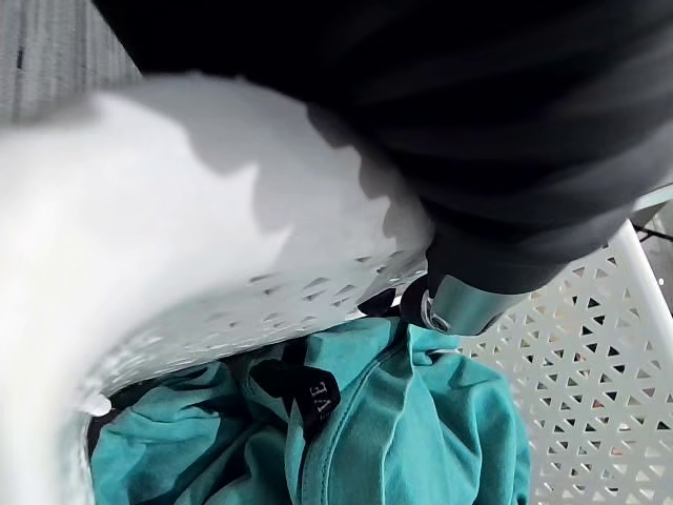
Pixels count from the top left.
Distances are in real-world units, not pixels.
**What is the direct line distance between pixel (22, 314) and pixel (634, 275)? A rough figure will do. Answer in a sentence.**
A straight line from pixel (22, 314) to pixel (634, 275) would be 0.24 m long.

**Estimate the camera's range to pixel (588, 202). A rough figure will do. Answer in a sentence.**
Pixel (588, 202) is at a depth of 0.05 m.

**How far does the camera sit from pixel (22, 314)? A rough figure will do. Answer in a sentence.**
Seen from the camera, pixel (22, 314) lies at a depth of 0.04 m.

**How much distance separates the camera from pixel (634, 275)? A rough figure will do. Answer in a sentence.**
The camera sees pixel (634, 275) at a depth of 0.17 m.

